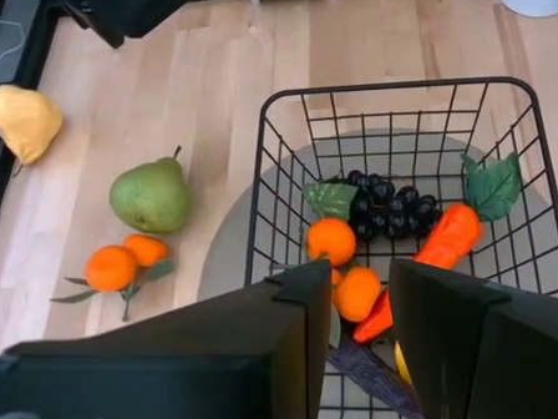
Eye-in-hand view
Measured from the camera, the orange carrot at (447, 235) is 32.8 centimeters away.
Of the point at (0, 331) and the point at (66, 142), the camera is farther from the point at (66, 142).
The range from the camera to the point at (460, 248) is 32.5 centimeters.
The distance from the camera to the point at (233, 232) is 44.9 centimeters.
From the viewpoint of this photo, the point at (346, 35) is 52.2 centimeters away.
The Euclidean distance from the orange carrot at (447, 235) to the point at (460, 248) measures 1.5 centimeters.
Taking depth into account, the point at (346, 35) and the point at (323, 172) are 20.1 centimeters apart.
